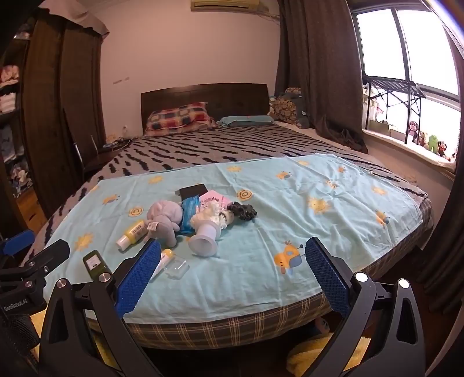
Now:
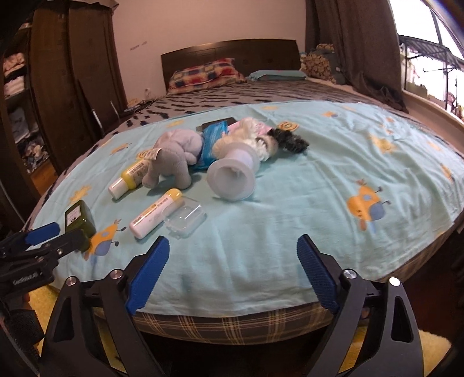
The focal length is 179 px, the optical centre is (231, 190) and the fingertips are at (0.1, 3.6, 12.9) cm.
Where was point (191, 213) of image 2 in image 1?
[180, 265]
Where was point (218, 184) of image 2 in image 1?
[195, 247]
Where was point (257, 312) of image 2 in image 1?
[221, 319]
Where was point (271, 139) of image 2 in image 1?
[229, 213]
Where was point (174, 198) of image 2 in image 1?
[168, 255]
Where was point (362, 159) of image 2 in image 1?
[294, 224]
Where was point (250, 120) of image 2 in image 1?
[215, 203]
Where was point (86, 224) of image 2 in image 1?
[106, 269]
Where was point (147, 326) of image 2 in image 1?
[154, 334]
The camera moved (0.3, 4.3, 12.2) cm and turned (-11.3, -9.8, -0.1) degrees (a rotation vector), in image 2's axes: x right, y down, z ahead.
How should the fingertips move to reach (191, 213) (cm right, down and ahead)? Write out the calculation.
In image 1: (180, 265)
Lens distortion: too large to triangulate
Depth by eye ≈ 16.8 cm
Right of the camera ≈ -3.9 cm
Down from the camera ≈ 2.1 cm
Offset = (right, down, depth) - fingertips = (-3.9, 2.1, 16.8) - (0.1, 3.6, 12.9) = (-4.0, -1.5, 3.9) cm
Between the fingers? no
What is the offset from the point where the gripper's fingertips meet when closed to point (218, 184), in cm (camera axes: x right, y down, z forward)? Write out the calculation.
In image 1: (195, 247)
Lens distortion: too large to triangulate
Depth by eye ≈ 17.9 cm
Right of the camera = (x - centre x) × depth / focal length = (218 - 231) × 17.9 / 179 = -1.3 cm
Down from the camera = (y - centre y) × depth / focal length = (184 - 190) × 17.9 / 179 = -0.6 cm
Offset = (right, down, depth) - fingertips = (-1.3, -0.6, 17.9) - (0.1, 3.6, 12.9) = (-1.4, -4.2, 5.0) cm
Between the fingers? no
